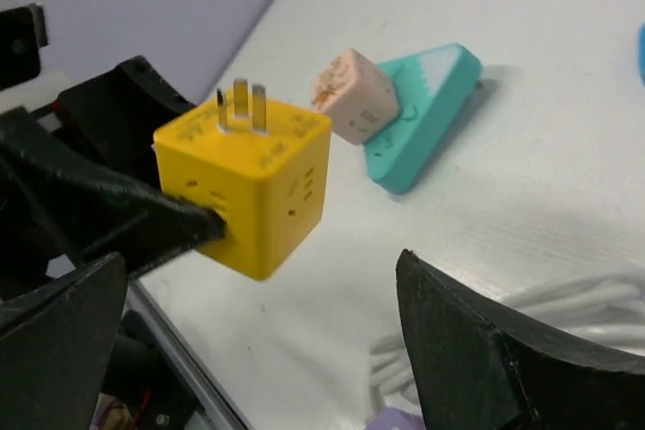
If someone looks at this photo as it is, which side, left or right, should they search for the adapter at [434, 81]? Right
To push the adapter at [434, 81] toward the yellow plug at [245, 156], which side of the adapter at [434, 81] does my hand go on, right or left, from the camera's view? Right
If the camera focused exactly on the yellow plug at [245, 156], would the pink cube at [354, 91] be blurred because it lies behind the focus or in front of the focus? Behind the focus
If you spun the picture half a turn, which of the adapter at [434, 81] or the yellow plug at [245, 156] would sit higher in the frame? The yellow plug
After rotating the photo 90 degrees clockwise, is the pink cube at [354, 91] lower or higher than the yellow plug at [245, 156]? Lower
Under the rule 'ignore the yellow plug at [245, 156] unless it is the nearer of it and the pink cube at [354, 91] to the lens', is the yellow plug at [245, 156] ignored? No
